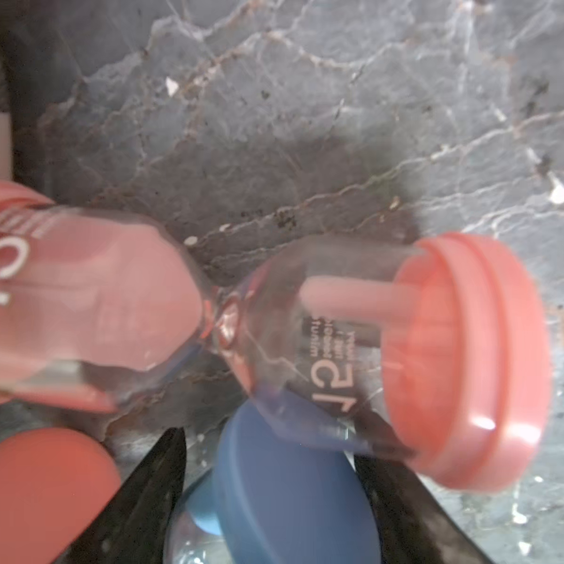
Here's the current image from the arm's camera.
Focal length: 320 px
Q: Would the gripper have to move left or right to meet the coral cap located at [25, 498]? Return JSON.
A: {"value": "left"}
